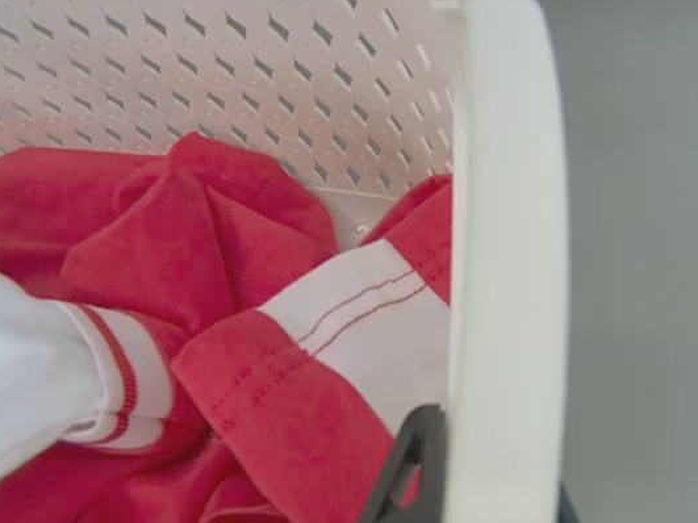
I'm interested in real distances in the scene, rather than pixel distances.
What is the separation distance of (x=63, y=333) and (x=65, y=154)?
8.1 cm

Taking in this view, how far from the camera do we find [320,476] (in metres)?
0.128

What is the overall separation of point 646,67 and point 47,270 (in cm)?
20.1

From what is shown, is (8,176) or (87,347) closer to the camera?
(87,347)

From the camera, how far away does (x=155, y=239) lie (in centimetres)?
16.7

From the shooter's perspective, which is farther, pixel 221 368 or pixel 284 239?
pixel 284 239

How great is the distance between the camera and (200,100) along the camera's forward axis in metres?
0.184

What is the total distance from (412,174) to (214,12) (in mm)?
62

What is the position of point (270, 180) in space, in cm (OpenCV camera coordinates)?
(-2.1, -2.3, 19.3)

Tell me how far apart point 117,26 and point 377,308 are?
0.094m

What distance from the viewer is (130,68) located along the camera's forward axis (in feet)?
0.590

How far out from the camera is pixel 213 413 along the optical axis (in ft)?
0.431

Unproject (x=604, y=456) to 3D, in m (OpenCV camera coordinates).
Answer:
(0.083, 0.064, 0.198)

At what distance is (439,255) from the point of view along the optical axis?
0.142 meters

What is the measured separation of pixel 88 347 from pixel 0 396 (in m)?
0.018

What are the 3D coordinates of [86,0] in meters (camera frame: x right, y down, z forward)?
(-0.059, -0.059, 0.163)

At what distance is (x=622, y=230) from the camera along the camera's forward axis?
211 mm

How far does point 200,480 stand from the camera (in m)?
0.147

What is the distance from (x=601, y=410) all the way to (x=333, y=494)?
114mm

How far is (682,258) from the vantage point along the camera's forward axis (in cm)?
20.3
